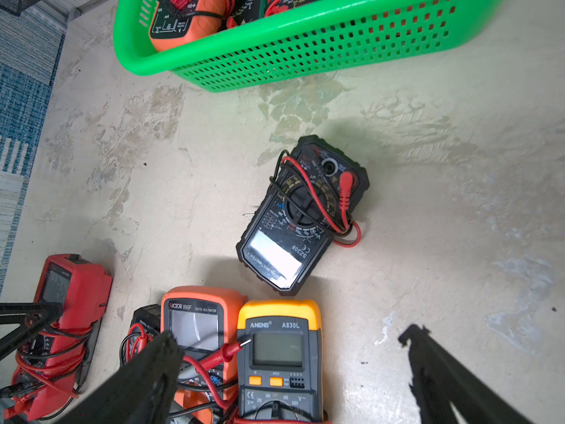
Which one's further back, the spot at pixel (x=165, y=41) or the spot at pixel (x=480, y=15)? the spot at pixel (x=165, y=41)
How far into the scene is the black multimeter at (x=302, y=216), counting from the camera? 7.6 inches
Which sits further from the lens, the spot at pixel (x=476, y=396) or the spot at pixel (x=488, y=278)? the spot at pixel (x=488, y=278)
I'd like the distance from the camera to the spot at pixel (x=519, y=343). 6.1 inches
